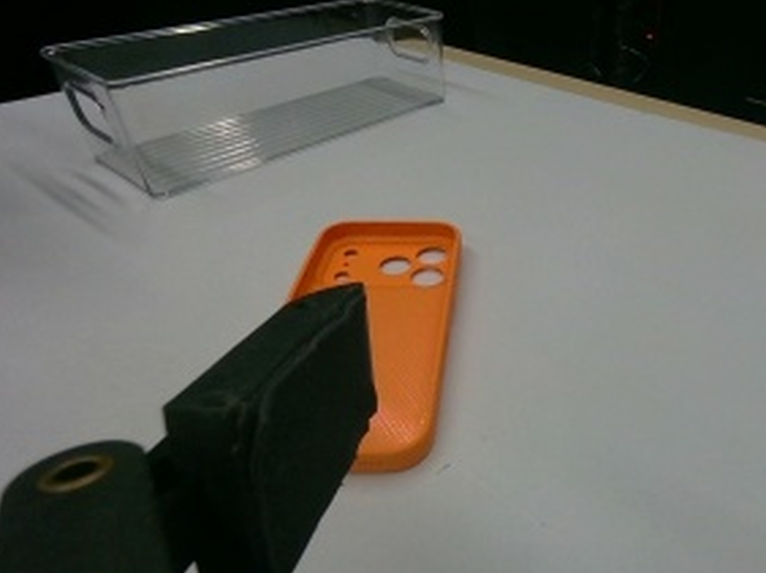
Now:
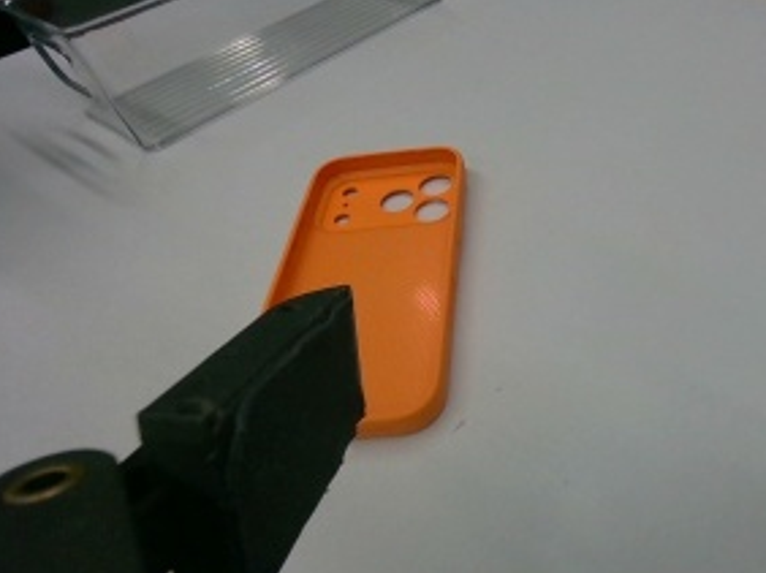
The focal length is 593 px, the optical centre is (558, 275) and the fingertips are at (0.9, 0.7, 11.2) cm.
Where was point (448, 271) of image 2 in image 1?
[441, 330]
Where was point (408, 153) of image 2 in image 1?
[409, 224]
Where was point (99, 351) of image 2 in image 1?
[92, 374]
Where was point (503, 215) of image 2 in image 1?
[494, 287]
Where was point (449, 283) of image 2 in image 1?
[442, 340]
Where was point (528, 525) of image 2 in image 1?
[507, 558]
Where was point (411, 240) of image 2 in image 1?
[407, 300]
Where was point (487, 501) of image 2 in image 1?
[469, 536]
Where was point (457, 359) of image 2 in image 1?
[445, 408]
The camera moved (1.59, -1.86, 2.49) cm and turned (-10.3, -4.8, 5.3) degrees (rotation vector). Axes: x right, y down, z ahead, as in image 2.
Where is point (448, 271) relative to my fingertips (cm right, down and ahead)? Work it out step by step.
Match in image 1: (441, 330)
Lens distortion: small
Without the rotation = (441, 330) rotated by (10.3, 4.8, -5.3) degrees = (493, 231)
Parallax in x = 493 - 448 = 45 px
Pixels from centre = 493 - 558 = -65 px
Depth = (focal length × move right - pixels from centre × move ahead) / parallax = (593 × 1.59 - (-65) × 2.49) / 45 = (942.87 - (-161.85)) / 45 = 1104.72 / 45 = 24.5 cm
Right of the camera = (x - centre x) × depth / focal length = (448 - 558) × 24.5 / 593 = -4.5 cm
Down from the camera = (y - centre y) × depth / focal length = (271 - 275) × 24.5 / 593 = -0.2 cm
From the fingertips = (right, down, depth) - fingertips = (-4.5, -0.2, 24.5) - (0.9, 0.7, 11.2) = (-5.4, -0.9, 13.3) cm
Between the fingers? no
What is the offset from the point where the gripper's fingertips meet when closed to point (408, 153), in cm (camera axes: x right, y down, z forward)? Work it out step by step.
Match in image 1: (409, 224)
Lens distortion: small
Without the rotation = (409, 224) rotated by (10.3, 4.8, -5.3) degrees = (448, 128)
Parallax in x = 448 - 408 = 40 px
Pixels from centre = 448 - 558 = -110 px
Depth = (focal length × move right - pixels from centre × move ahead) / parallax = (593 × 1.59 - (-110) × 2.49) / 40 = (942.87 - (-273.9)) / 40 = 1216.77 / 40 = 30.4 cm
Right of the camera = (x - centre x) × depth / focal length = (408 - 558) × 30.4 / 593 = -7.7 cm
Down from the camera = (y - centre y) × depth / focal length = (153 - 275) × 30.4 / 593 = -6.3 cm
From the fingertips = (right, down, depth) - fingertips = (-7.7, -6.3, 30.4) - (0.9, 0.7, 11.2) = (-8.6, -7.0, 19.2) cm
Between the fingers? no
